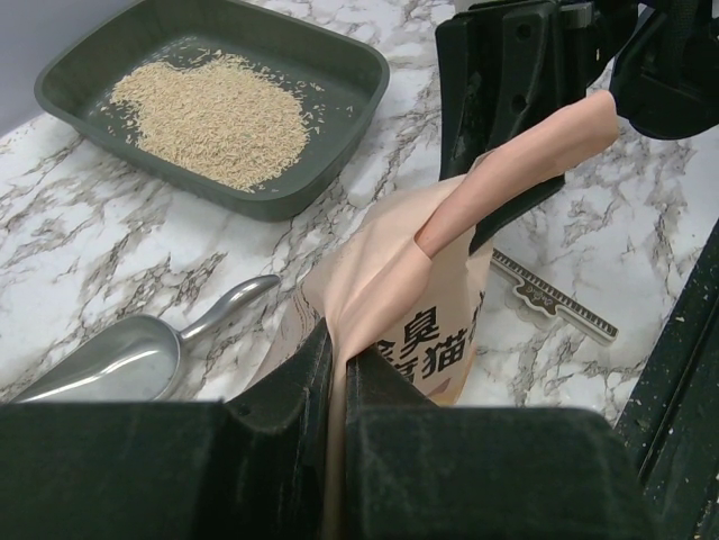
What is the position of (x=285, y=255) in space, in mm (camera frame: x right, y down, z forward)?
(-77, -19, 441)

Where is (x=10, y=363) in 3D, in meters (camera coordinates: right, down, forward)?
(-0.312, 0.078, 0.386)

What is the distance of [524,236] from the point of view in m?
0.454

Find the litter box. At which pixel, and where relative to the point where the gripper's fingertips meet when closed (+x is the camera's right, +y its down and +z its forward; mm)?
(337, 70), offset (-24, -269, 386)

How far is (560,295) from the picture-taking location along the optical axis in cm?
41.3

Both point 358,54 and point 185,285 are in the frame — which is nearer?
point 185,285

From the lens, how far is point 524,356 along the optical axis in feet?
1.290

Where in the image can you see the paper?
(427,293)

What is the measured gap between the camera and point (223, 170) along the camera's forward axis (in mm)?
485

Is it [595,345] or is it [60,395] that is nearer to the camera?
[60,395]

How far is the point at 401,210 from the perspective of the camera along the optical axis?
0.129m

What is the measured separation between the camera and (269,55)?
0.573 meters

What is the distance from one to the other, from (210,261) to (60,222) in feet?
0.574

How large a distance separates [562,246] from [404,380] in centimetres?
40.9

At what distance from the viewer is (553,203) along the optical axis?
0.476 meters

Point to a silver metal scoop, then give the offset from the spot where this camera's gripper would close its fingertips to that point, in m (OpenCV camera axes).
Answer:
[124, 354], offset (-0.204, 0.051, 0.236)

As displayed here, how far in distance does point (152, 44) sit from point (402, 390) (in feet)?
2.168

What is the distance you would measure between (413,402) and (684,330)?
0.438m

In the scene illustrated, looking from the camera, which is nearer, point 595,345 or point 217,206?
point 595,345

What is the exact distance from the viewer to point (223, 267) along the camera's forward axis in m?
0.435
